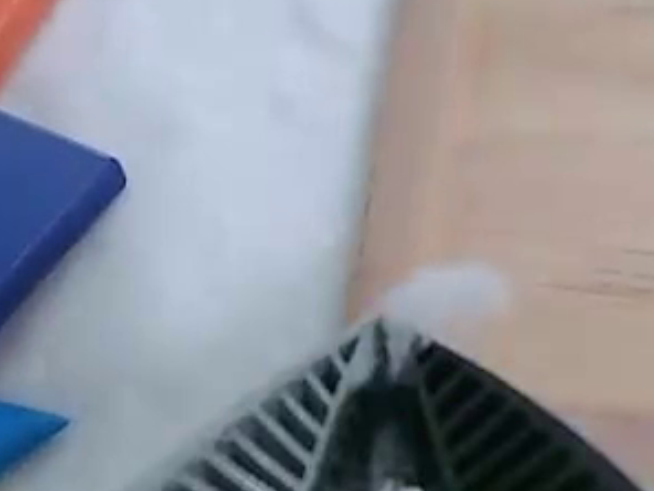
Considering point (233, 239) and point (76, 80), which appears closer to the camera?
point (233, 239)

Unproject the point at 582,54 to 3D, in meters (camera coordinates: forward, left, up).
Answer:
(0.171, -0.045, 0.034)

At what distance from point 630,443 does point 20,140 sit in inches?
4.69

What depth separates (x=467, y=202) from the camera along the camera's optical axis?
17.0 cm

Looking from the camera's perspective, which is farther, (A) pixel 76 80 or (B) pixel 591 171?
(A) pixel 76 80

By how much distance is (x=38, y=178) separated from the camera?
0.605ft

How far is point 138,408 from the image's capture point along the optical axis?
17.8cm

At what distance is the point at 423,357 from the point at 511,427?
0.02m

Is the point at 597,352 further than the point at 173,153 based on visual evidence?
No

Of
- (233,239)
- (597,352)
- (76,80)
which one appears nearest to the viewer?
(597,352)

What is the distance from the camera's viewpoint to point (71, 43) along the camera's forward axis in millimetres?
205

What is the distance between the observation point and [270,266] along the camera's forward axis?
178 mm

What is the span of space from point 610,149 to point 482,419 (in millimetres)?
70

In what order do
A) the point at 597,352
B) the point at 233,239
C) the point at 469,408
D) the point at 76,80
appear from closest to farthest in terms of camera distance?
the point at 469,408 → the point at 597,352 → the point at 233,239 → the point at 76,80

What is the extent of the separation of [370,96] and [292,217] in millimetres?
26

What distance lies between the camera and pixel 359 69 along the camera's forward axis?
7.25 inches

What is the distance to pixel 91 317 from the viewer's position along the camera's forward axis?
0.18 meters

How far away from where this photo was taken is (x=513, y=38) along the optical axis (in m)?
0.18

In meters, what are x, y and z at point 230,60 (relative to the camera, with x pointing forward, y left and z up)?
(0.193, 0.018, 0.035)

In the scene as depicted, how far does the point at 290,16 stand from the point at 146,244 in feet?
0.17

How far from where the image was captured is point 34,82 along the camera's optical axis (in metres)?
0.20

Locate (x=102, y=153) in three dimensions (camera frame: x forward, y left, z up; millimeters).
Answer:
(184, 40, 17)
